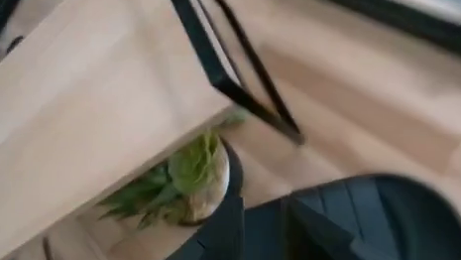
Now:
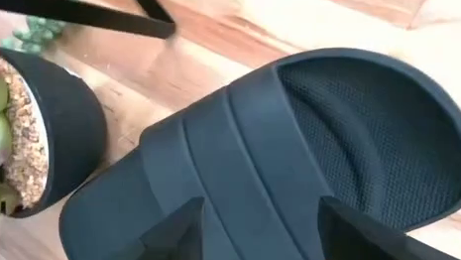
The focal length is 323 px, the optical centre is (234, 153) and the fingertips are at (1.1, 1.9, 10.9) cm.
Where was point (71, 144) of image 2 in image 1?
[234, 189]
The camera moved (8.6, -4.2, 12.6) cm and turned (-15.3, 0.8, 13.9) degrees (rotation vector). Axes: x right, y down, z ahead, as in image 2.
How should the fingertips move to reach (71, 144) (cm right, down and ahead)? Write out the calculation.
Match in image 1: (234, 189)
Lens distortion: small
Corrected for the turn = (234, 189) rotated by (15.3, -0.8, -13.9) degrees = (228, 103)
Shift in x = 228 - 71 = 157 px
Pixels from centre = 228 - 234 = -6 px
Depth = (focal length * move right - pixels from centre * move ahead) / shift = (323 * 8.6 - (-6) * 12.6) / 157 = (2777.8 - (-75.6)) / 157 = 2853.4 / 157 = 18.2 cm
Right of the camera = (x - centre x) * depth / focal length = (71 - 234) * 18.2 / 323 = -9.2 cm
Down from the camera = (y - centre y) * depth / focal length = (144 - 153) * 18.2 / 323 = -0.5 cm
Offset = (right, down, depth) - fingertips = (-9.2, -0.5, 18.2) - (1.1, 1.9, 10.9) = (-10.3, -2.4, 7.3) cm
Would the fingertips close on that exact spot? no
